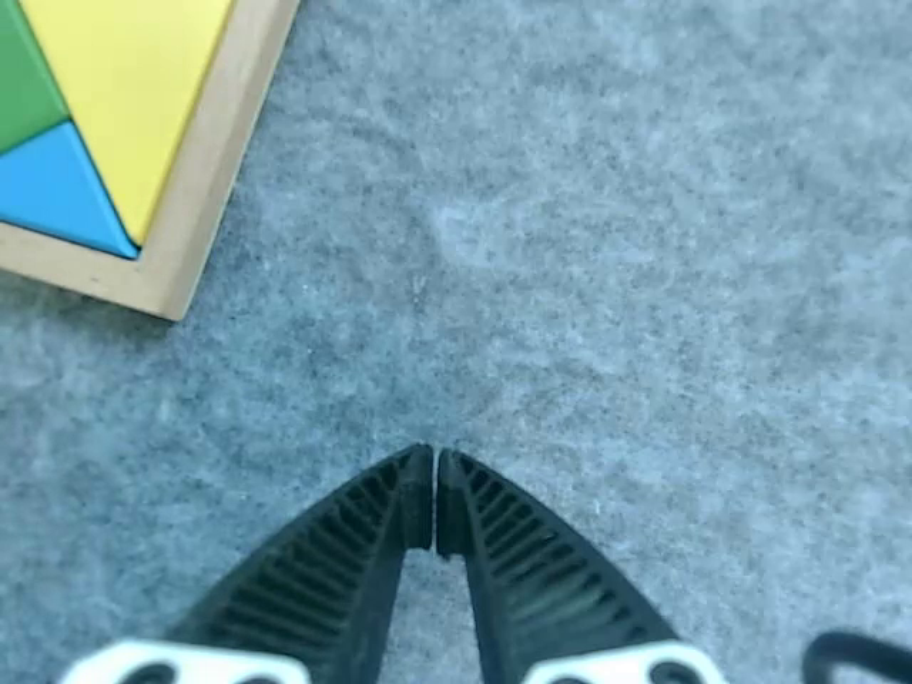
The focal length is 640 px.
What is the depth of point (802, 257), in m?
0.140
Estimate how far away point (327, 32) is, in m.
0.148
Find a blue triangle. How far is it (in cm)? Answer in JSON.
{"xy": [52, 191], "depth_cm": 13.3}
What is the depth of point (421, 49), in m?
0.147
